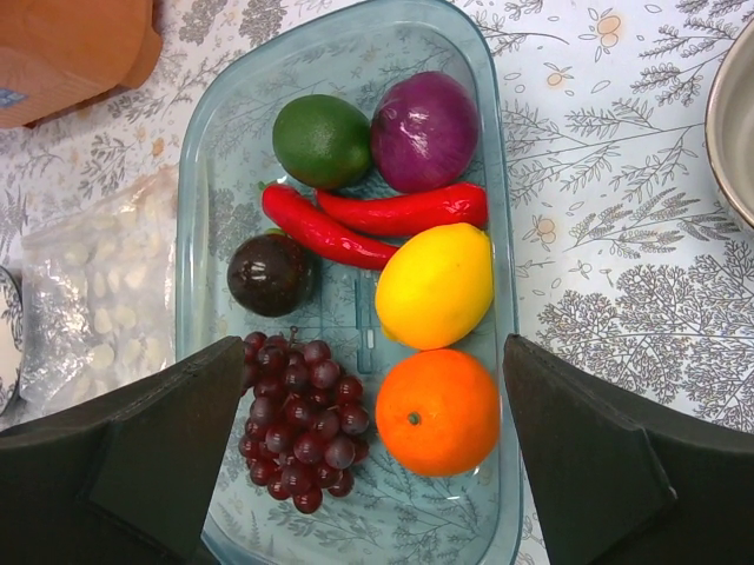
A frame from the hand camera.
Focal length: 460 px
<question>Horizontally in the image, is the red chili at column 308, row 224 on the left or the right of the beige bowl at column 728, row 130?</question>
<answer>left</answer>
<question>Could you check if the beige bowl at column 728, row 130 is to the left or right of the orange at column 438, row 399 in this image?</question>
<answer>right</answer>
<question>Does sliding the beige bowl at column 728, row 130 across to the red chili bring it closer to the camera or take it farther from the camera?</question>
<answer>farther</answer>
